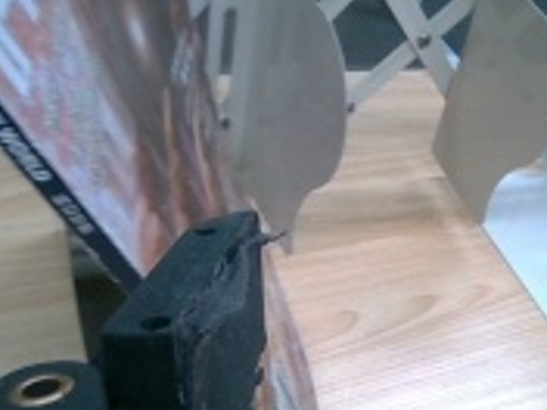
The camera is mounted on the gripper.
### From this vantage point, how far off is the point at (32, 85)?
148 mm

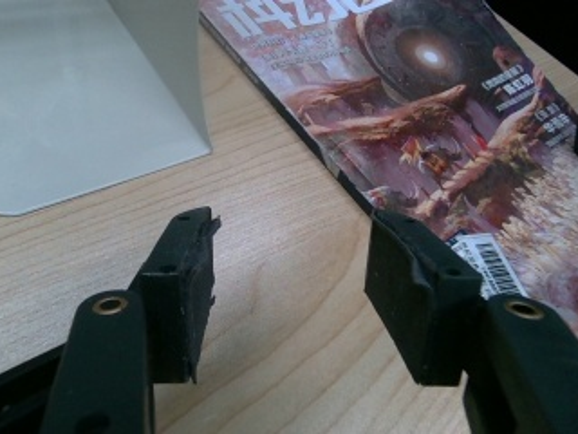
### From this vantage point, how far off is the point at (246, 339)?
127 mm

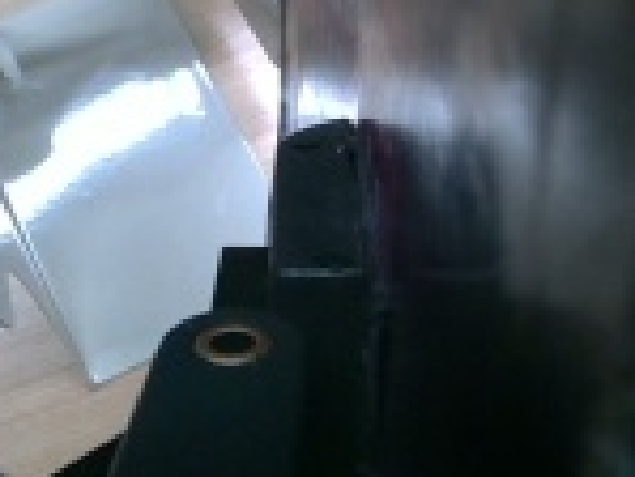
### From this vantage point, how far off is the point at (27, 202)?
315 mm

